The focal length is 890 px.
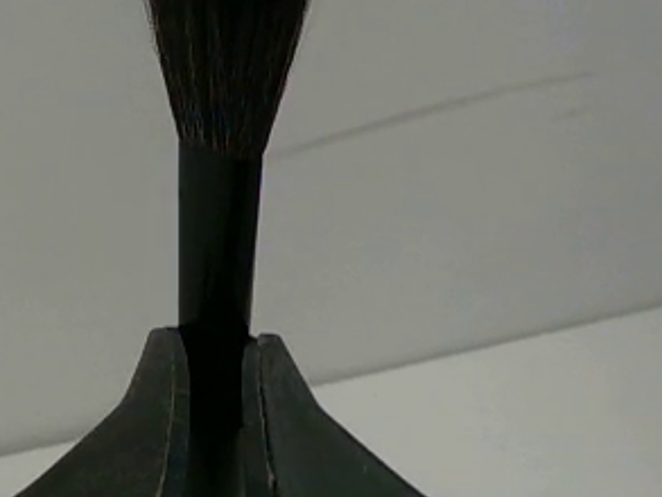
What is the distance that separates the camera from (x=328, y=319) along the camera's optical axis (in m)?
0.448

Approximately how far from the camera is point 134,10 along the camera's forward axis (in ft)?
1.143

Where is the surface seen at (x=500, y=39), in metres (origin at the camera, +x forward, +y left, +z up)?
(0.382, -0.071, 0.088)

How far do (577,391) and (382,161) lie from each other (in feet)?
0.487

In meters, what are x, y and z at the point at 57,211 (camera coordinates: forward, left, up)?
(0.391, 0.123, 0.017)

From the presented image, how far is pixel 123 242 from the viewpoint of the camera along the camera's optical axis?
0.405 metres

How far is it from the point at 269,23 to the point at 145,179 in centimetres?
27.6

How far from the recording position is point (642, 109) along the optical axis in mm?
413

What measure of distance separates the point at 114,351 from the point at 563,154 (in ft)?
0.771

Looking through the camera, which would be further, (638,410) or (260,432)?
(638,410)

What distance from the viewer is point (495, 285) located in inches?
17.87

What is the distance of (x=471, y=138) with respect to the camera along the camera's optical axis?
1.331 feet

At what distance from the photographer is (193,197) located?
128 mm

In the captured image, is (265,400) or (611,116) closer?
(265,400)

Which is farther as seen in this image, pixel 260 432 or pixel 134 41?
pixel 134 41

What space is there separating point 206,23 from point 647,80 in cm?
32.7

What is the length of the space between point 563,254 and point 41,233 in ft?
0.825

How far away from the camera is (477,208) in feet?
1.400

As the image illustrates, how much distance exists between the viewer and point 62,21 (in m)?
0.346

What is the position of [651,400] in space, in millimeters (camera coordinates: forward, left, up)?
(432, -148, -71)

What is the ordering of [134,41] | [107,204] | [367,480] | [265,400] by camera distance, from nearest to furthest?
[367,480]
[265,400]
[134,41]
[107,204]

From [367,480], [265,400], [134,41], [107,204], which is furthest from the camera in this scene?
[107,204]

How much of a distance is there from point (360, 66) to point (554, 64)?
85mm
